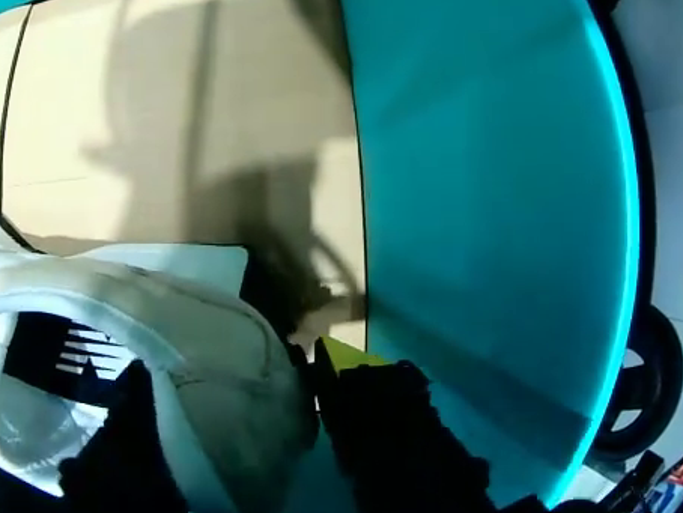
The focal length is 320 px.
The camera is separated from the shoebox at pixel (477, 163) by 8.6 centimetres.
Going straight from the point at (203, 145) to the shoebox at pixel (477, 163) covers 12.3 centimetres.
As the crow flies, the point at (226, 134) to the point at (295, 127) is 3.6 centimetres.
The picture puts the point at (72, 157) at a depth of 11.4 centimetres.
The distance from the camera to the point at (384, 164) is 14.2 centimetres.
